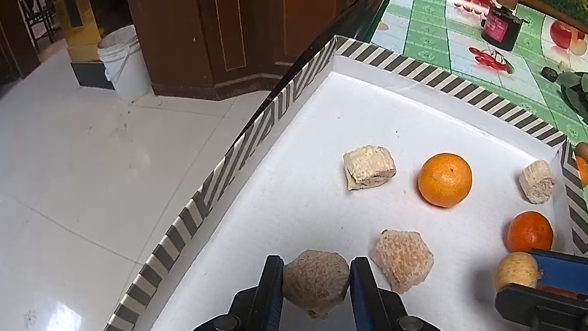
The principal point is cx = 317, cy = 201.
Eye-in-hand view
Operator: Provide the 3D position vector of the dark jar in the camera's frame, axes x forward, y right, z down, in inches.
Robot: (13.9, 11.0, -9.9)
